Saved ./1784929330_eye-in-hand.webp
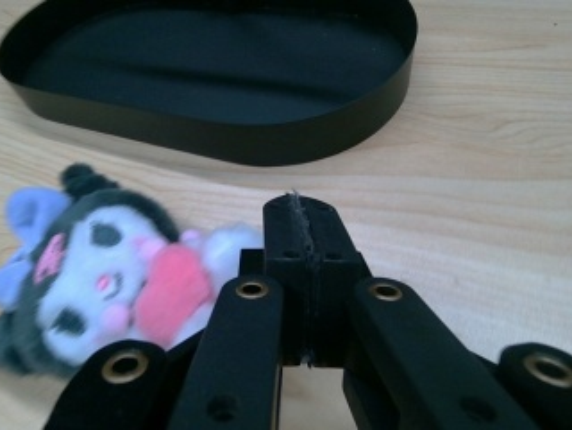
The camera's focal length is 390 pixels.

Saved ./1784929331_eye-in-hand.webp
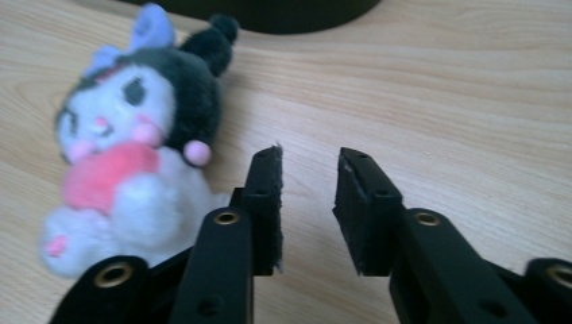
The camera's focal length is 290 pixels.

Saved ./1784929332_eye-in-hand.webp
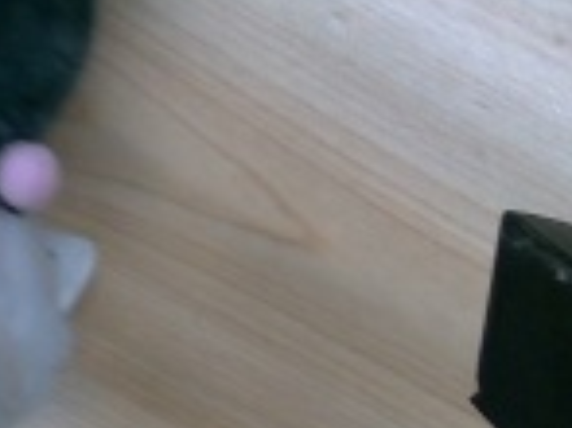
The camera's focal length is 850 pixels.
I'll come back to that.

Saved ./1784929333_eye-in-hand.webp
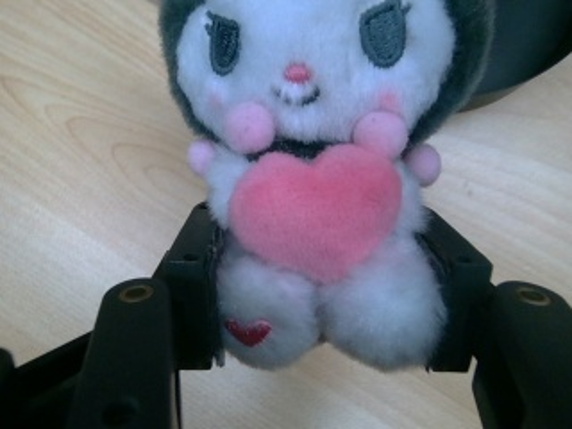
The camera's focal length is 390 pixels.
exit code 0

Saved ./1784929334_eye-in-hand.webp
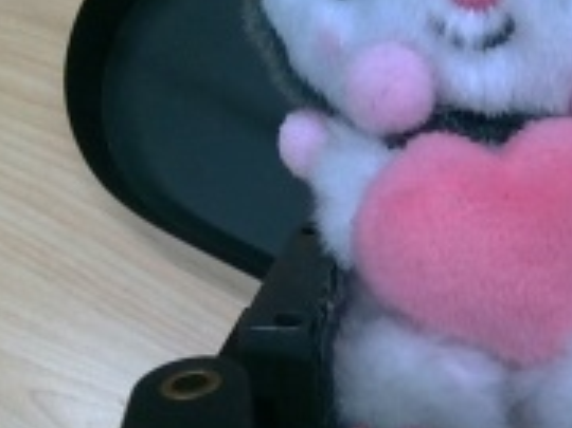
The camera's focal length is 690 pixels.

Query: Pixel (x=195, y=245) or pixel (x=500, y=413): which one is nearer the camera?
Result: pixel (x=500, y=413)
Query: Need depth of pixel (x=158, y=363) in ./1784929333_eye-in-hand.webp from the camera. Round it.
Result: about 2 in
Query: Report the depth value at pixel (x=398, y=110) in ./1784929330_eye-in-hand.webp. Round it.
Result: about 9 in
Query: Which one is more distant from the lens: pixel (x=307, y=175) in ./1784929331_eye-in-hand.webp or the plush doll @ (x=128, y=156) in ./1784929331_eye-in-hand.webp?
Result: pixel (x=307, y=175) in ./1784929331_eye-in-hand.webp
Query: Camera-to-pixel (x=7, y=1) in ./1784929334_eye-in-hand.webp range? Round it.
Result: about 15 in
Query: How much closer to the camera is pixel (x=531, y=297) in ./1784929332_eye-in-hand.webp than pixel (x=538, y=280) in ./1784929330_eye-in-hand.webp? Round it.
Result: 2 in
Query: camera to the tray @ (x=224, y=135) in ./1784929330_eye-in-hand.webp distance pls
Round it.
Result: about 8 in
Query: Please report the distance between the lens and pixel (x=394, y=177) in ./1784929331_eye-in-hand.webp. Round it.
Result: about 6 in
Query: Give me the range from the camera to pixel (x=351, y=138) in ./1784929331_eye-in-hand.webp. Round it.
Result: about 6 in
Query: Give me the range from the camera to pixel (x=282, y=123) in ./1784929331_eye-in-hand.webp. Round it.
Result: about 6 in
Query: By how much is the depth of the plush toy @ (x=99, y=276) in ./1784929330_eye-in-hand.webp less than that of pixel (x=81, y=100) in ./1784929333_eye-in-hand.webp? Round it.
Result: 3 in
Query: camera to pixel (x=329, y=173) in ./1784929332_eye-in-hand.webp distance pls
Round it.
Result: about 6 in
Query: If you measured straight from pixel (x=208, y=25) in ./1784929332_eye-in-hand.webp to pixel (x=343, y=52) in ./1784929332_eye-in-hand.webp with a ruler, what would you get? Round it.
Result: about 1 in
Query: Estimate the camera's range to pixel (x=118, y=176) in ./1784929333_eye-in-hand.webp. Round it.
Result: about 8 in
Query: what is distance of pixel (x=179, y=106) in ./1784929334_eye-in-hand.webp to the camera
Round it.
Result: about 14 in
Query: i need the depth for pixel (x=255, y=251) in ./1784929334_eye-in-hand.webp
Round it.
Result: about 13 in
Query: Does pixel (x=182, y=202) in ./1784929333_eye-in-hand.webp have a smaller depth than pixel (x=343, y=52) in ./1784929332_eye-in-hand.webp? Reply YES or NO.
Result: NO
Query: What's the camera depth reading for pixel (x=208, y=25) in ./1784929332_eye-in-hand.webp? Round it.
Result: about 6 in
